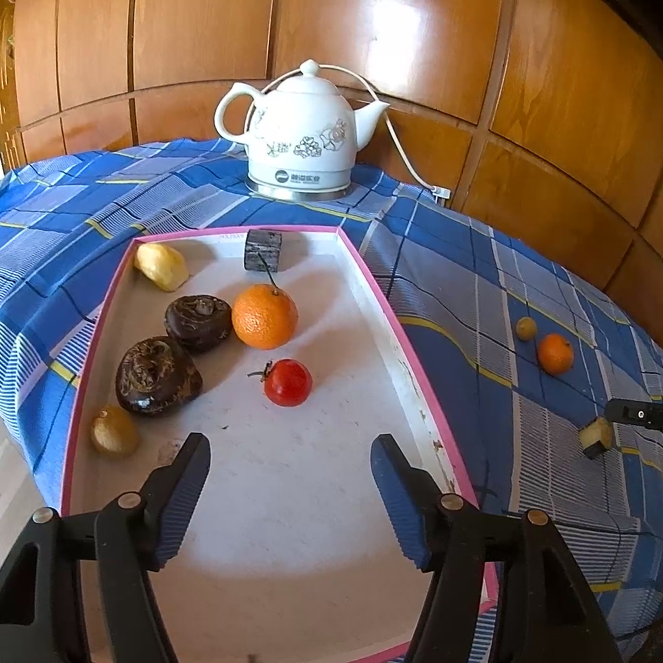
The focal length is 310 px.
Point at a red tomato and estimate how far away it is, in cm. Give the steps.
Location: (287, 381)
Edges: (263, 382), (312, 382)
Apparent size = 312 - 263 = 49 px
Actual size ≈ 2.6 cm
Depth = focal length · actual size / apparent size = 310 · 2.6 / 49 = 16.4 cm
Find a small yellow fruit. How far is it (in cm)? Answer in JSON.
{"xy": [157, 261], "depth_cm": 22.1}
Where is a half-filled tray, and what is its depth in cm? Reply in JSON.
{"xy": [290, 565], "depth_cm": 12.4}
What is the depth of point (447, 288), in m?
0.279
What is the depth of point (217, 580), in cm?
11.6
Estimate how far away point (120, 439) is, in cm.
13.7
